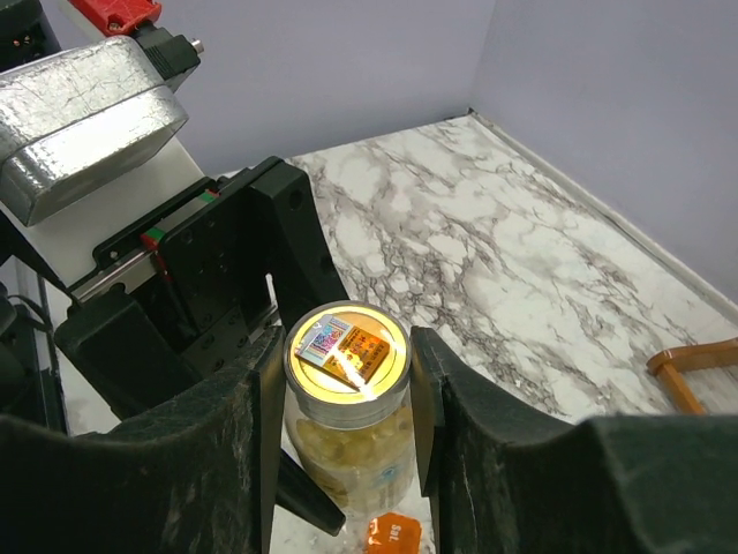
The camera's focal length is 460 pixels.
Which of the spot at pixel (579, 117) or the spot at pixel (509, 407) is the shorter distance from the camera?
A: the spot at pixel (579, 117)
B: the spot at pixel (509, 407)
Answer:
B: the spot at pixel (509, 407)
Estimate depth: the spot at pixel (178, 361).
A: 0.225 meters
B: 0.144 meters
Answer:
B: 0.144 meters
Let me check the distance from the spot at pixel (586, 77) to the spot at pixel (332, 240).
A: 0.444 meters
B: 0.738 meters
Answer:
A: 0.444 meters
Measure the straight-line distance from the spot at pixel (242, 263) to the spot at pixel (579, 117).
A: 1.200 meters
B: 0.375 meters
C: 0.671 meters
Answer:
C: 0.671 meters
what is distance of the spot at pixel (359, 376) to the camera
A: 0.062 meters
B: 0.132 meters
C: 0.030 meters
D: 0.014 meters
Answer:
B: 0.132 meters
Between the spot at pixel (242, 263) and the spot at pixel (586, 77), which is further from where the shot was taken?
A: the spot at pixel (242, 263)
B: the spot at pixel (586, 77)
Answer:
B: the spot at pixel (586, 77)
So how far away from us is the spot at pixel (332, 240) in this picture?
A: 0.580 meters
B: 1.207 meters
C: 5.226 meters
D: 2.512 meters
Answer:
A: 0.580 meters
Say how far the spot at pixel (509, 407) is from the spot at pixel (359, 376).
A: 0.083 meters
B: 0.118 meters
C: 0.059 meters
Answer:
C: 0.059 meters
